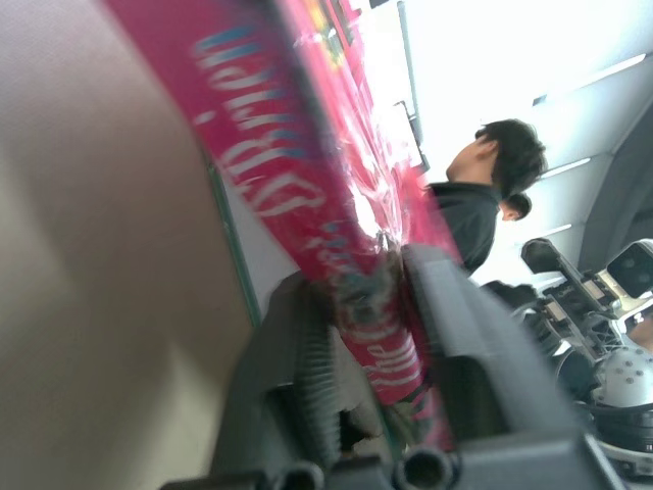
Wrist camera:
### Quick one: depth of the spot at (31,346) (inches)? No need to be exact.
I'd estimate 3 in.

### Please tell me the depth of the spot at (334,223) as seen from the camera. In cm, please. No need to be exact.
Around 7 cm.

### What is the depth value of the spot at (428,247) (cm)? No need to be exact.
It's roughly 8 cm from the lens.

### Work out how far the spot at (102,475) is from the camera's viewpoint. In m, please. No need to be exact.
0.08 m, roughly.

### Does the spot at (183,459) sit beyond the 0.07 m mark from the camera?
yes

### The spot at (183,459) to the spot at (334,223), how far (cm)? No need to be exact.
Best guess: 8 cm.

